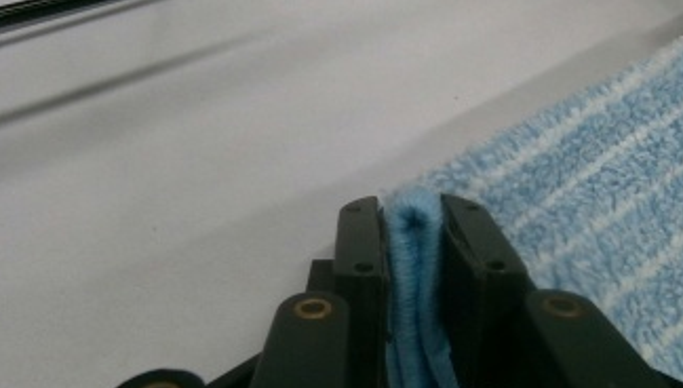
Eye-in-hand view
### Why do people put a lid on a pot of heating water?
A lid traps heat and steam, so the water boils faster.

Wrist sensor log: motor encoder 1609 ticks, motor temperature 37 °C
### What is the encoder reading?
The motor encoder reads 1609 ticks.

### Give me the range from the camera to the towel at 652,220. In millimetres, please. Return JSON.
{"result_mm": 103}

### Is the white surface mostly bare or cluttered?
Mostly bare

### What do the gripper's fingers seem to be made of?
Black plastic

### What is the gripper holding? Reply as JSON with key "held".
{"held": "blue and white striped towel"}

### From the camera, how far is pixel 464,41? In millimetres, please. Return JSON.
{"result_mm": 147}

